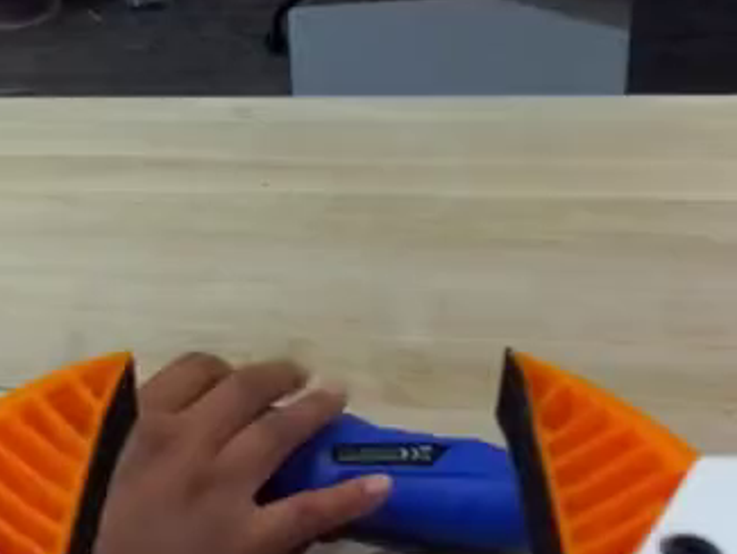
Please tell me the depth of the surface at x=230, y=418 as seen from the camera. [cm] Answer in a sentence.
The surface at x=230, y=418 is at a depth of 36.1 cm.
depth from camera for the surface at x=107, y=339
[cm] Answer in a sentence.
From the viewpoint of this photo, the surface at x=107, y=339 is 51.5 cm away.
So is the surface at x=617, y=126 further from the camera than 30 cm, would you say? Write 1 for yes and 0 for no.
1
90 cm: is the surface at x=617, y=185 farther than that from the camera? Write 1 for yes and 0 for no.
0
